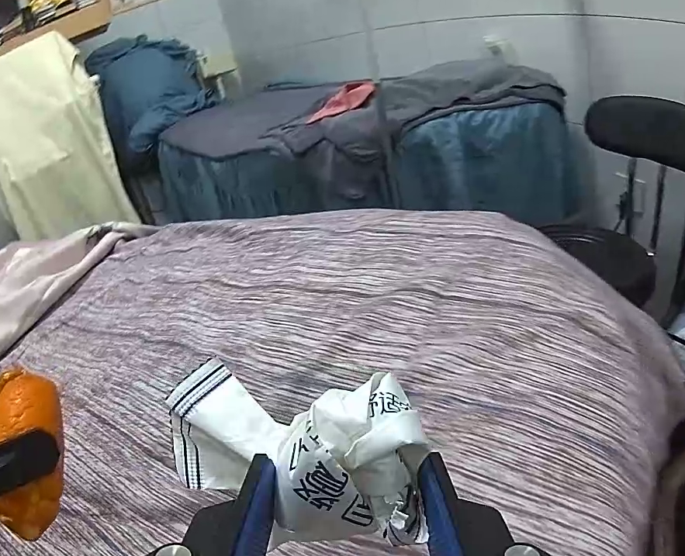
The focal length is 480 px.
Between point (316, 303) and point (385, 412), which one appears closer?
point (385, 412)

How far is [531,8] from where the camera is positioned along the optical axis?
1.050m

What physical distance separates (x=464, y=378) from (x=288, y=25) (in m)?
2.274

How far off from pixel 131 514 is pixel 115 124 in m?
2.240

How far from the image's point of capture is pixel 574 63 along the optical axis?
1.025 m

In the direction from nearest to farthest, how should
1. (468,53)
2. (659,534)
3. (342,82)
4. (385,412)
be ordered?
1. (385,412)
2. (659,534)
3. (468,53)
4. (342,82)

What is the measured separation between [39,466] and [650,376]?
0.341 meters

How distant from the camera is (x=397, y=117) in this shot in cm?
81.6

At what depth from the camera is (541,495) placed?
0.178m

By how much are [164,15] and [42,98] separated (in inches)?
59.23

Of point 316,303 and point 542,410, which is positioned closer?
point 542,410

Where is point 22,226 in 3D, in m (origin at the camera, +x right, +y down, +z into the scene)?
(-1.061, -0.214, 1.333)

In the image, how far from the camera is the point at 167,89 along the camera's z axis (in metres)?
2.217

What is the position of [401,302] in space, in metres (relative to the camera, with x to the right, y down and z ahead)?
(0.039, 0.016, 0.312)

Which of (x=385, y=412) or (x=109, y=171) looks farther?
(x=109, y=171)

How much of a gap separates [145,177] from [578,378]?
86.39 inches

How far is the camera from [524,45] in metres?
1.132

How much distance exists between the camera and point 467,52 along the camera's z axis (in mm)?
1316

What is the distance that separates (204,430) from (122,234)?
0.732 m

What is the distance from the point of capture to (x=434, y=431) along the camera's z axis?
22.3 cm

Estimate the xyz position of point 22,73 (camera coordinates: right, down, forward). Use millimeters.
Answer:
(-1098, -763, 1281)

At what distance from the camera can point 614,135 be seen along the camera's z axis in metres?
0.838

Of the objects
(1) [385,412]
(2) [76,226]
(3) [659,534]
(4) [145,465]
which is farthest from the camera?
(2) [76,226]
